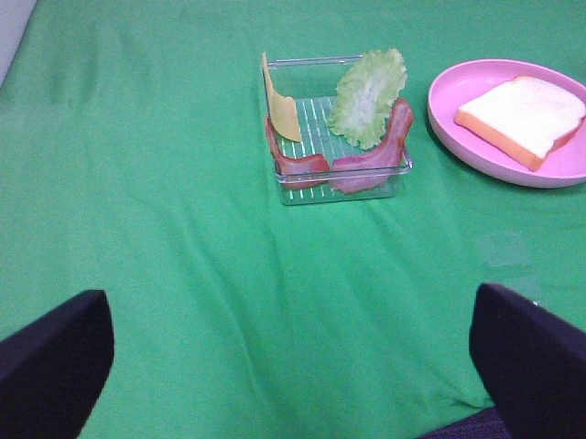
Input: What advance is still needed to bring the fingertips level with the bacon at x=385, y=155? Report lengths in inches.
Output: 14.0 inches.
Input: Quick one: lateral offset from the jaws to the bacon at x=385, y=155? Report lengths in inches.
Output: Right by 4.1 inches.
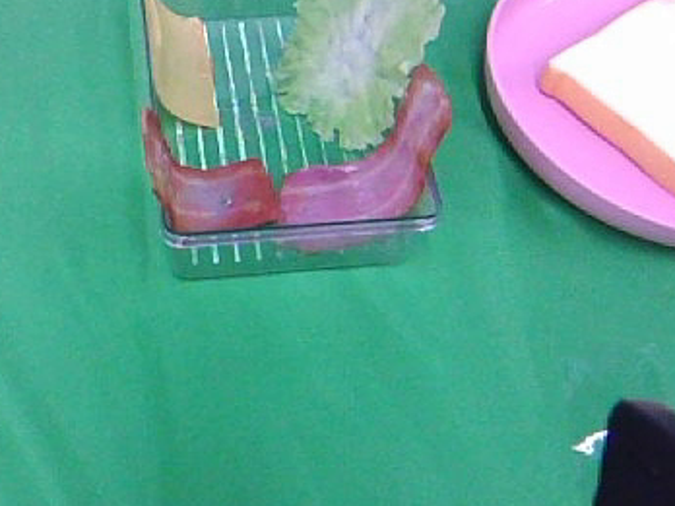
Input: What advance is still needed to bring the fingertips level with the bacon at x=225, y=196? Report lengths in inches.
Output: 14.5 inches.
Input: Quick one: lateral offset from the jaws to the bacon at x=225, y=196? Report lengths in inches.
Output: Right by 0.4 inches.
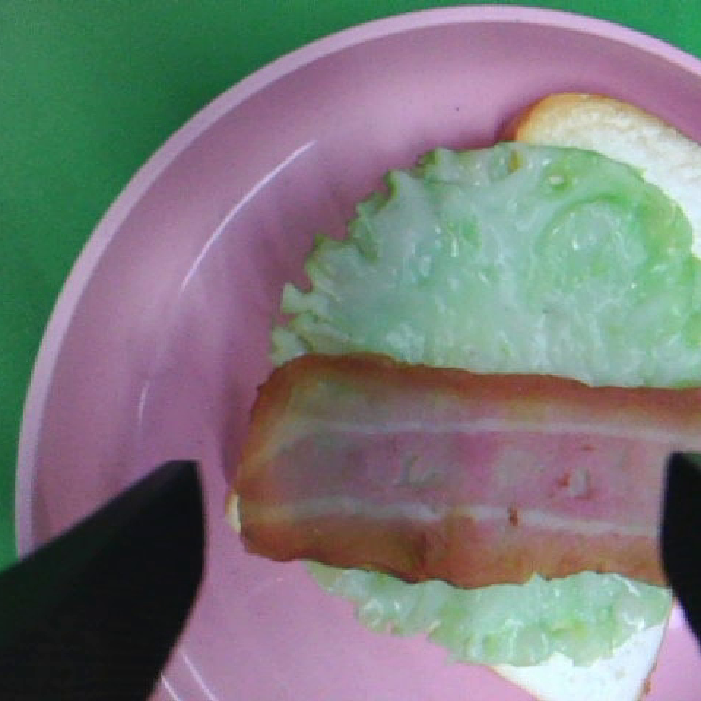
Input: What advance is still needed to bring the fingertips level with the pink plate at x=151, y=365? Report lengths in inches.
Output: 1.6 inches.
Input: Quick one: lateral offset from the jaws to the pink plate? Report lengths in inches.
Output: Left by 2.4 inches.
